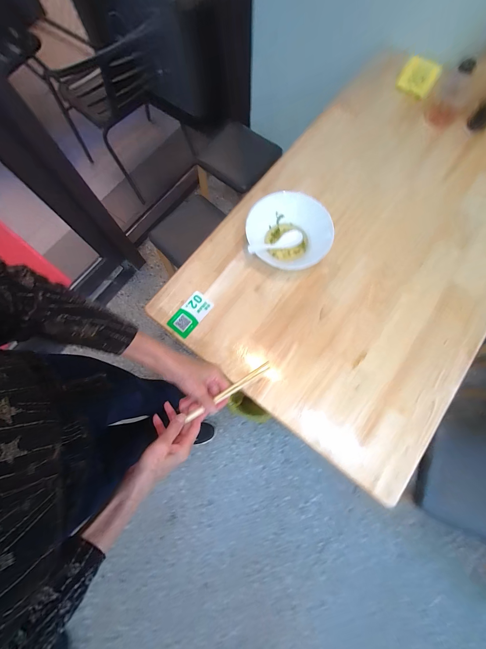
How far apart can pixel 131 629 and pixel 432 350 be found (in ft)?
5.006

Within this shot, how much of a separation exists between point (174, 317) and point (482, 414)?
1.534 m

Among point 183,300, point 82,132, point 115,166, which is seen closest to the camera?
point 183,300

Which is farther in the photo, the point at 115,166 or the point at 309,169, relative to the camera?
the point at 115,166

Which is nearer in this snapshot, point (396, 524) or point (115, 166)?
point (396, 524)

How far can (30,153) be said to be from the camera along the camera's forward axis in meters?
0.832

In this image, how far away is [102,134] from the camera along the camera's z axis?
4.328ft

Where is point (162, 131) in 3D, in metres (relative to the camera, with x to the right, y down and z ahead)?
(-0.484, -1.152, 1.529)

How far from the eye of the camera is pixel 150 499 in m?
1.143

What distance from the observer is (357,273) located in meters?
0.635

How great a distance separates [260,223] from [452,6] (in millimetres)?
1019

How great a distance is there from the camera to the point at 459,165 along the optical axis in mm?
744

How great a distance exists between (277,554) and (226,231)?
1.309 meters

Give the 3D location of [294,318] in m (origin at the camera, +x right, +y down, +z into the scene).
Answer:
(0.123, -0.015, 0.607)

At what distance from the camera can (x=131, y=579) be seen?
41.94 inches

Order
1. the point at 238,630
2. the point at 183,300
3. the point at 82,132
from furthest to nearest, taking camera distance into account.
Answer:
the point at 82,132
the point at 238,630
the point at 183,300

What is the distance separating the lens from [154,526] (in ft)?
3.670

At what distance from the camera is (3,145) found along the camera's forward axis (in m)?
0.800

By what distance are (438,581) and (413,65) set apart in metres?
1.881

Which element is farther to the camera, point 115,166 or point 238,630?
point 115,166

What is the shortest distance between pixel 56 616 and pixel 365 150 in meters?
1.066

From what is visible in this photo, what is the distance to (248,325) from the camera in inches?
23.79

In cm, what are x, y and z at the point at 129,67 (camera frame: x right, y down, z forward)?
(-48.1, -109.0, 108.6)
